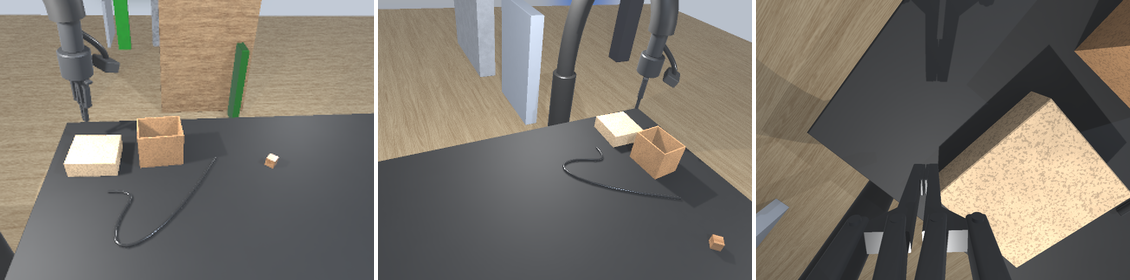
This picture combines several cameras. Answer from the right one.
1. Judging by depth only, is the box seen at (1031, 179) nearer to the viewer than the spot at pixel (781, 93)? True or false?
True
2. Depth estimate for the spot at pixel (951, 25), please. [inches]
The camera is 6.2 inches from the spot at pixel (951, 25).
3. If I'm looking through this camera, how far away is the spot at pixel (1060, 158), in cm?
It's roughly 14.8 centimeters from the lens.
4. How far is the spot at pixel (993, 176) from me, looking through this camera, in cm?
About 15.5 centimeters.
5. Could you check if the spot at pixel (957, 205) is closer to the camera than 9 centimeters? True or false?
False
